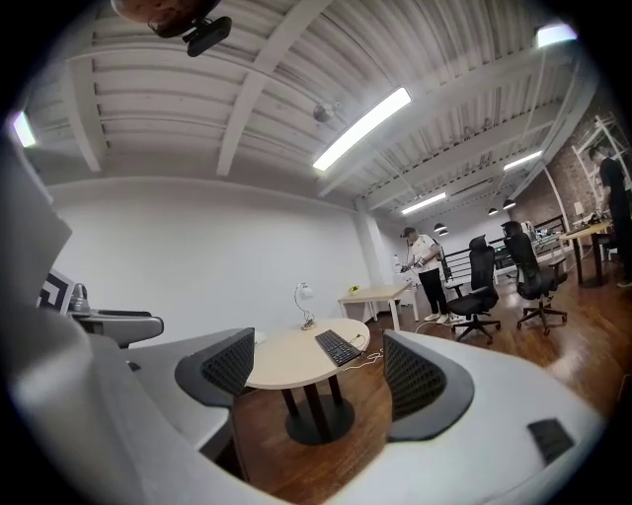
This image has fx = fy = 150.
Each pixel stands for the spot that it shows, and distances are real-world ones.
what is distance between point (x=241, y=309) and point (x=261, y=321)
Round it. Use a full sentence.
Answer:
As the crow flies, point (x=241, y=309) to point (x=261, y=321) is 0.3m.
How far does the camera sit from point (x=383, y=306)? Round it. Use a full sentence.
Answer:
The range from the camera to point (x=383, y=306) is 3.3m.
What's the 3D distance point (x=435, y=293) to point (x=205, y=240)? Round it. Use a full sentence.
Answer:
distance from point (x=435, y=293) to point (x=205, y=240) is roughly 3.4m
Checking: how far is point (x=205, y=240) from my camera right now? Round it. Use a full sentence.
Answer:
Along the camera's viewing axis, point (x=205, y=240) is 1.5m out.
Depth estimate for point (x=261, y=321), please. Round it. Use a full sentence.
Answer:
The distance between the lens and point (x=261, y=321) is 1.6m.
